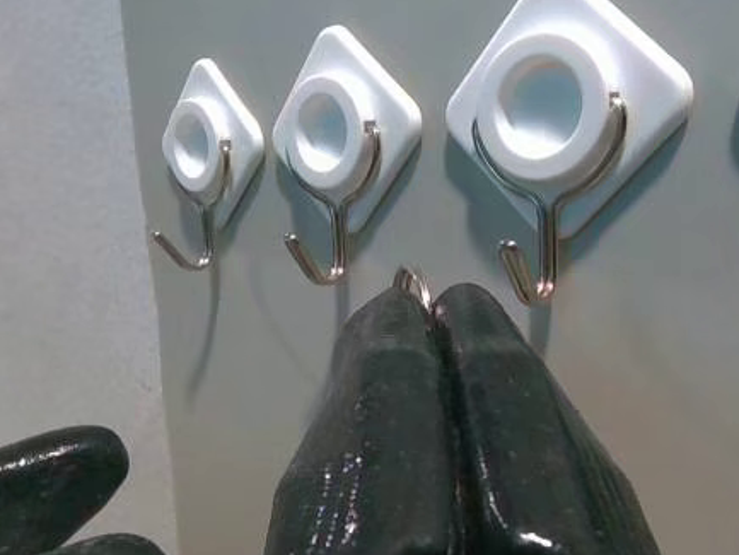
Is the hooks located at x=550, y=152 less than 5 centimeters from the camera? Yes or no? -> no
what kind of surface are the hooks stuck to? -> A plain grey panel
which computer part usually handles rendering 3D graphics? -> The GPU
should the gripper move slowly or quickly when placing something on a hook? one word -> Slowly
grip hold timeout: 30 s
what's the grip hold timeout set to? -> 30 s
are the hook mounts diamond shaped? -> Yes, they are
